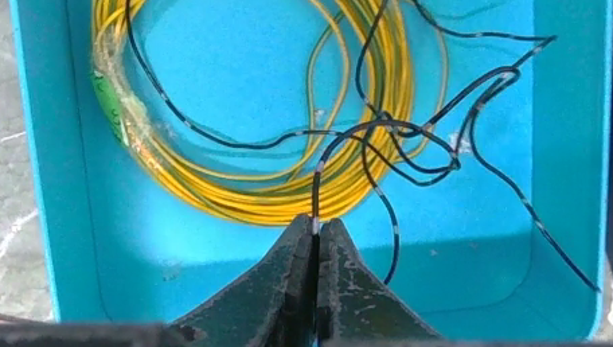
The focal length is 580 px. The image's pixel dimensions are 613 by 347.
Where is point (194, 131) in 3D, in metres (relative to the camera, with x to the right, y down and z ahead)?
(-0.043, -0.017, 0.230)

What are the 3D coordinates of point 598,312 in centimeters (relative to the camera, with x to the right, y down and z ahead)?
(10.3, 4.9, 19.8)

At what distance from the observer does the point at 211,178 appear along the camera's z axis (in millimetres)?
230

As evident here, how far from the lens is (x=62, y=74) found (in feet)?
0.661

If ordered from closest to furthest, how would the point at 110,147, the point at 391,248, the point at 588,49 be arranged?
the point at 588,49, the point at 110,147, the point at 391,248

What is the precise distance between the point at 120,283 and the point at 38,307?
0.035 meters

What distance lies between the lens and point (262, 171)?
234mm

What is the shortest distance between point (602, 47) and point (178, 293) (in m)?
0.184

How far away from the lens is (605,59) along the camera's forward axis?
18.1 cm

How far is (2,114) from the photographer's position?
226mm

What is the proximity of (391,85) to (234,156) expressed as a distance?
0.223 feet

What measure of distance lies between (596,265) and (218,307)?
159 mm

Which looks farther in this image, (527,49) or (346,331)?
(527,49)

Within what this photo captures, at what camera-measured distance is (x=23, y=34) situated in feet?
0.554

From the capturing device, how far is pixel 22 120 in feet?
0.745

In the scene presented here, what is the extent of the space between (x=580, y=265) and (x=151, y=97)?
17.3cm

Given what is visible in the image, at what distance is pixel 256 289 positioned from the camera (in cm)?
9.4

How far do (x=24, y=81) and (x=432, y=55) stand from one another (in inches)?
5.81

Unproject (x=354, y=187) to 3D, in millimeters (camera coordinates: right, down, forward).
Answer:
(19, 5, 231)

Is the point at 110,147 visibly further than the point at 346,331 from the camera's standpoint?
Yes

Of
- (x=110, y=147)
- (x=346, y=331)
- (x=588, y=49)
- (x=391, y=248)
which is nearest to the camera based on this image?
(x=346, y=331)

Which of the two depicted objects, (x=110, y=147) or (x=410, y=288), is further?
(x=410, y=288)

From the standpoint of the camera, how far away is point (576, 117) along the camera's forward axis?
204mm
